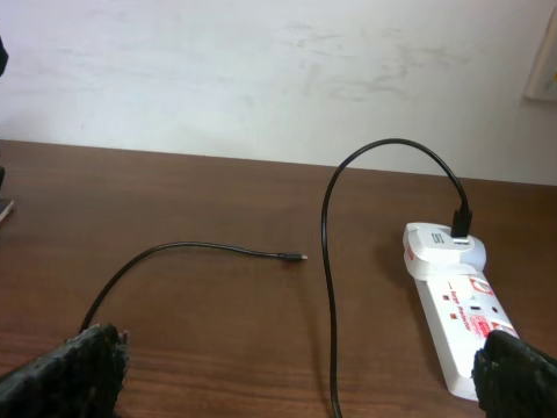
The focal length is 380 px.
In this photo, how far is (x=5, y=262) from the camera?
1.248 feet

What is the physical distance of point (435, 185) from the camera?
0.578 m

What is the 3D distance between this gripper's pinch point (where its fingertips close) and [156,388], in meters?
0.218

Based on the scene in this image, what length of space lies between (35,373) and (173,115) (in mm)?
572

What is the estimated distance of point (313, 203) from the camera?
19.99 inches

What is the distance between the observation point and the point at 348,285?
0.370 metres

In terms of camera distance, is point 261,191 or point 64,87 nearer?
point 261,191

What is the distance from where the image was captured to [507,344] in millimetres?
80

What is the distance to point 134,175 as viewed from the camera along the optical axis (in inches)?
21.82

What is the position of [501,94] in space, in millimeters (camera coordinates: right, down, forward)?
(334, -171, 537)

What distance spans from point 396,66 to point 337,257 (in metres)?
0.306

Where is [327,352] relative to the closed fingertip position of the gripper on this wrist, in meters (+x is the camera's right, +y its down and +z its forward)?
(0.034, 0.080, 0.205)

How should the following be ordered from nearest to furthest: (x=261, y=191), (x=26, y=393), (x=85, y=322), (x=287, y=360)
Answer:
(x=26, y=393)
(x=287, y=360)
(x=85, y=322)
(x=261, y=191)

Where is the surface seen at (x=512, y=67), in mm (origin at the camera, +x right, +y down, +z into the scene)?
(338, -204, 517)

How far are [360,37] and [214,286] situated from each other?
391 millimetres

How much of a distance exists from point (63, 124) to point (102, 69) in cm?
12.2

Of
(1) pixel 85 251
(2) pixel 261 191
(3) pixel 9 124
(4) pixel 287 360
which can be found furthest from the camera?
(3) pixel 9 124

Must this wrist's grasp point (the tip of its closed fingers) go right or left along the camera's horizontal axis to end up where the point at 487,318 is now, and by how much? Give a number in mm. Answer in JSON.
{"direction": "right", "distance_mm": 166}

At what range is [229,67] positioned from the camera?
557 millimetres

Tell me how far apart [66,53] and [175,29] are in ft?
0.556

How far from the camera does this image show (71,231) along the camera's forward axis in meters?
0.431

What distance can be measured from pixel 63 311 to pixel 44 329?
2.0 centimetres

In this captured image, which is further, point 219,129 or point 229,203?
point 219,129

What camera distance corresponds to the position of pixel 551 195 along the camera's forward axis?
1.874ft

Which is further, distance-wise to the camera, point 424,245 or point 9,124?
point 9,124

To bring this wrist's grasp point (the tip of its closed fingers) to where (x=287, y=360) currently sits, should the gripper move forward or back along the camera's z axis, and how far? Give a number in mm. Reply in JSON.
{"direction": "forward", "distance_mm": 197}

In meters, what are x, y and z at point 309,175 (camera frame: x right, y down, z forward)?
(0.049, -0.051, 0.583)
